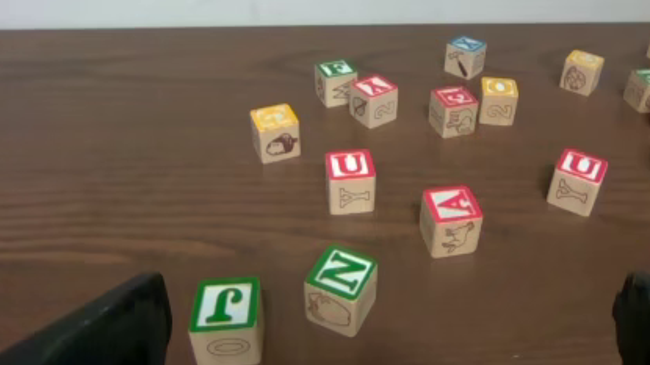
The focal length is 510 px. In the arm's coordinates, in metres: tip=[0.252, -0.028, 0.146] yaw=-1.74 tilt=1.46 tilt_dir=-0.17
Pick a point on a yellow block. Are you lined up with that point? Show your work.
Yellow block: pixel (276, 118)
Where the gripper would land if lowered vertically: below the image
Error right in the image ~ -0.077 m
Error up in the image ~ 0.257 m
Image right, in the arm's axes = (cos(yaw), sin(yaw)) = (cos(-1.74), sin(-1.74)) = (-0.168, -0.986)
Image up, in the arm's axes = (-sin(yaw), cos(yaw)) = (0.986, -0.168)
Move = error right * image right + error up * image up = -0.077 * (-0.168, -0.986) + 0.257 * (0.986, -0.168) = (0.266, 0.033) m
Goal = tip + move = (0.252, -0.028) + (0.266, 0.033) = (0.518, 0.005) m
Distance to move = sqrt(0.266**2 + 0.033**2) = 0.268 m
Lined up (within 0.02 m)? 0.268 >= 0.02, so no
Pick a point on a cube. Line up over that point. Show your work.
Cube: pixel (450, 207)
Where the gripper would land if lowered vertically: below the image
Error right in the image ~ 0.043 m
Error up in the image ~ 0.169 m
Image right, in the arm's axes = (cos(yaw), sin(yaw)) = (cos(-1.74), sin(-1.74)) = (-0.168, -0.986)
Image up, in the arm's axes = (-sin(yaw), cos(yaw)) = (0.986, -0.168)
Move = error right * image right + error up * image up = 0.043 * (-0.168, -0.986) + 0.169 * (0.986, -0.168) = (0.159, -0.071) m
Goal = tip + move = (0.252, -0.028) + (0.159, -0.071) = (0.411, -0.099) m
Distance to move = sqrt(0.159**2 + (-0.071)**2) = 0.174 m
Lined up before the move (within 0.02 m)? 0.174 >= 0.02, so no
